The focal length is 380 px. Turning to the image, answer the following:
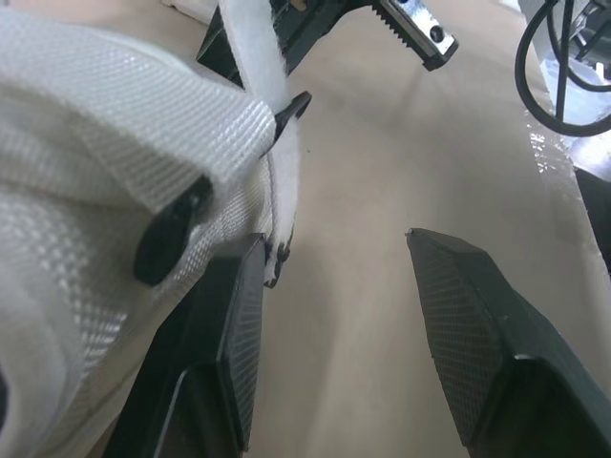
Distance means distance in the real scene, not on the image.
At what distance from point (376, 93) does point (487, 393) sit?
0.700 feet

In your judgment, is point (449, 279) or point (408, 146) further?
point (408, 146)

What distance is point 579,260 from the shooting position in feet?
0.59

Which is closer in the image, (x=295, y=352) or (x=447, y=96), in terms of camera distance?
(x=295, y=352)

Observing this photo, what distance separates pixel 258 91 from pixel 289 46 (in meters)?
0.06

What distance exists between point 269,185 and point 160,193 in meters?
0.04

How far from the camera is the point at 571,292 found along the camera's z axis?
16.1 centimetres

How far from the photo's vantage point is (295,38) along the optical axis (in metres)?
0.14

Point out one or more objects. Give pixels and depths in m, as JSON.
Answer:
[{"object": "loose white strap", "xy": [258, 57], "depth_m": 0.087}]

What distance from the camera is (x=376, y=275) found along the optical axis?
0.14 m

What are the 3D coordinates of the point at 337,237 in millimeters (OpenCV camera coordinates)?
(11, 4, 144)

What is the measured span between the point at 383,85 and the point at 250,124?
0.21 meters

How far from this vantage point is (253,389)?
0.289ft

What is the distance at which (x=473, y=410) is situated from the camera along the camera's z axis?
6.6 centimetres

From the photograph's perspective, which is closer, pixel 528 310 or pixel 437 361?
pixel 528 310

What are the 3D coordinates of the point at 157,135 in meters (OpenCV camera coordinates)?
(-0.024, -0.015, 0.060)

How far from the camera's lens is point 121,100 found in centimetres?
6.1

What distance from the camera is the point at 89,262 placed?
60 mm
